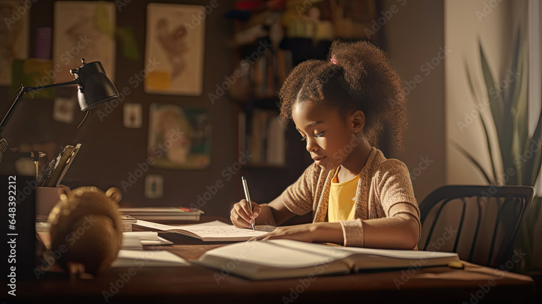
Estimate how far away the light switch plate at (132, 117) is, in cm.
275.6
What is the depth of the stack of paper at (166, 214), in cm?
140.2
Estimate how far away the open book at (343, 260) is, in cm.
61.6
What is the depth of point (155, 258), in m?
0.66
